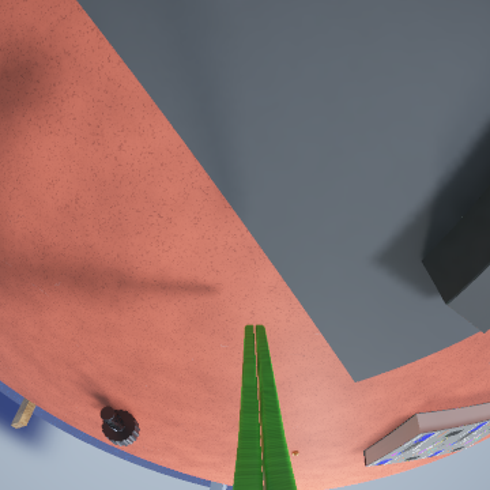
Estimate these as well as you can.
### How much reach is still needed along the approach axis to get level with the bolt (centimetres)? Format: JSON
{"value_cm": 3.0}

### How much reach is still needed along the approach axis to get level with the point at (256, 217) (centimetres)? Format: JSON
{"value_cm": 2.7}

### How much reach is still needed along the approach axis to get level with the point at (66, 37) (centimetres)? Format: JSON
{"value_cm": 3.1}

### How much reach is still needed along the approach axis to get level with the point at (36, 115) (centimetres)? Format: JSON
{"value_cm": 3.5}

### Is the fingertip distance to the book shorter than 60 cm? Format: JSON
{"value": true}

